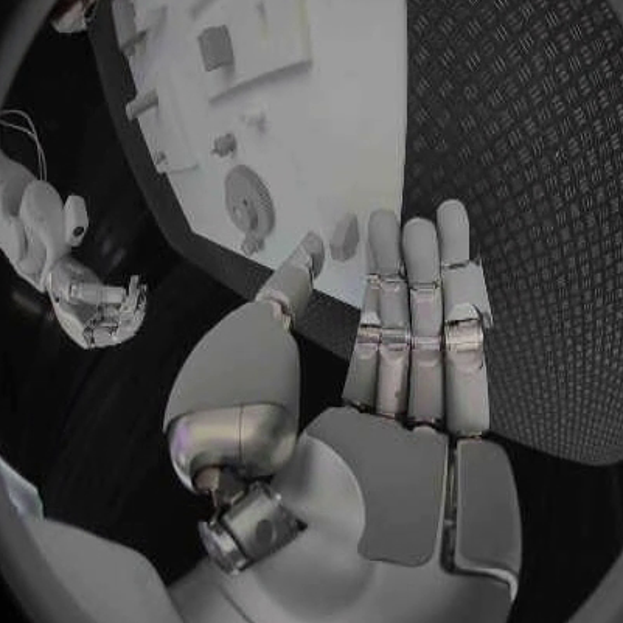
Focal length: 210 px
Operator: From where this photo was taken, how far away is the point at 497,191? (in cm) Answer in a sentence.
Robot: The distance from the camera to the point at 497,191 is 7.4 cm.
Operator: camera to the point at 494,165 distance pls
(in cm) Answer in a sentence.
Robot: Measured from the camera, the point at 494,165 is 6.8 cm away.
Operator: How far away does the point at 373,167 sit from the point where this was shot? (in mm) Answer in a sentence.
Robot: The range from the camera to the point at 373,167 is 110 mm.
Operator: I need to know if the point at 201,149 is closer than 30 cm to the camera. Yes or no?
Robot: Yes
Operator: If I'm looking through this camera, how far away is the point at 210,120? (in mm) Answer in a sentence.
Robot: The point at 210,120 has a depth from the camera of 154 mm.
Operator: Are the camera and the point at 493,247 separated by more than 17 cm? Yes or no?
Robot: No
